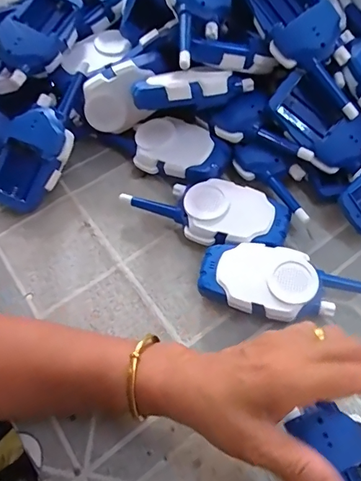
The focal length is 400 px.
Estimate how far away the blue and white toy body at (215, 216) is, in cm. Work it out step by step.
Edges: (134, 207), (286, 207)
Physical size ≈ 15.5 cm
Apparent size = 286 - 134 = 152 px
Depth = focal length * physical size / apparent size = 400 * 15.5 / 152 = 40.8 cm
